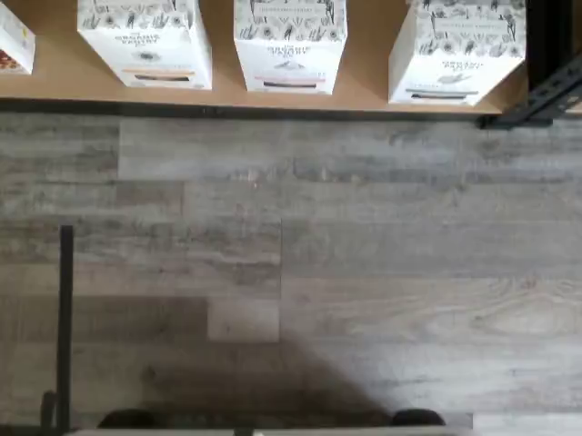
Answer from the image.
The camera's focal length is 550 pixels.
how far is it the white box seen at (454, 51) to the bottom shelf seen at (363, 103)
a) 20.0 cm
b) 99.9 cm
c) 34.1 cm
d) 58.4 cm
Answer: a
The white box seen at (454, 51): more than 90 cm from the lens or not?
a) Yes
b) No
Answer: b
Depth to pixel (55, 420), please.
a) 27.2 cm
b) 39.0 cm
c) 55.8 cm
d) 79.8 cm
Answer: d
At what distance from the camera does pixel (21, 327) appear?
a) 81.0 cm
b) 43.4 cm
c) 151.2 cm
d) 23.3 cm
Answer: a
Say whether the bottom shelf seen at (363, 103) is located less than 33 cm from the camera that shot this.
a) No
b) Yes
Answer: a
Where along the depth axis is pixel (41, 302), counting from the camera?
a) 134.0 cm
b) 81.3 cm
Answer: b
